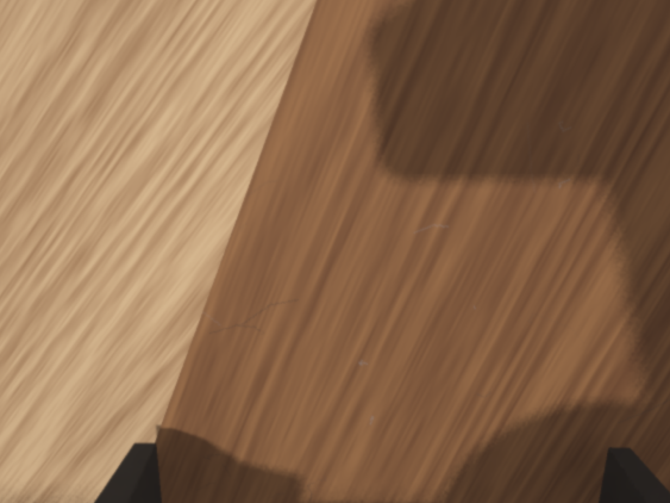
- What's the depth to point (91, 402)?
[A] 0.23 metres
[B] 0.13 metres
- B
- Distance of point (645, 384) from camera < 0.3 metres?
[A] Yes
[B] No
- A
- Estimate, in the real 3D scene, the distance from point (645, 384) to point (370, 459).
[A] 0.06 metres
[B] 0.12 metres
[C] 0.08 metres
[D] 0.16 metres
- A
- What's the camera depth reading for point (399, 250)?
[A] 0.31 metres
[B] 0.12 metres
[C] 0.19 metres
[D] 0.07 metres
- B
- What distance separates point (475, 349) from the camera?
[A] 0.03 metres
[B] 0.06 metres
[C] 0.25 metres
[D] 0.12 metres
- D
